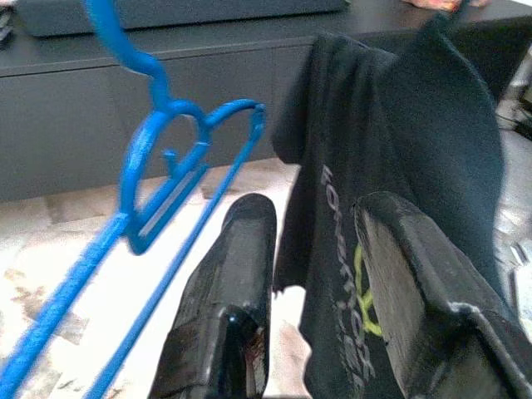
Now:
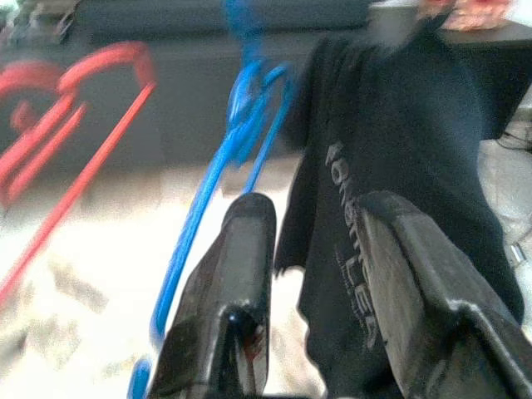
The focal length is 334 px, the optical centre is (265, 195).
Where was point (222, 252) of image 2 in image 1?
on the gripper
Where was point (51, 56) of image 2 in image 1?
out of view
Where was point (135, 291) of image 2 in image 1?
[117, 311]
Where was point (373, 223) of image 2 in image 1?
on the gripper
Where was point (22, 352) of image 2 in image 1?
out of view
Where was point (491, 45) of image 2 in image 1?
[478, 25]
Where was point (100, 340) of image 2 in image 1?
[82, 369]
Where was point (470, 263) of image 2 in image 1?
on the gripper
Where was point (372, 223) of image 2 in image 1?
on the gripper
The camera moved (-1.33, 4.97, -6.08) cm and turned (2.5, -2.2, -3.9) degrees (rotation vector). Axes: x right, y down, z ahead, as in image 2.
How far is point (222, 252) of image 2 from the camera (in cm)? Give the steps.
Match in image 1: it moves with the camera, so can't triangulate
Depth ≈ 6.8 cm
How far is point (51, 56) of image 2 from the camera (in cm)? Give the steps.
Match in image 1: out of view, so can't triangulate
Depth ≈ 81.0 cm
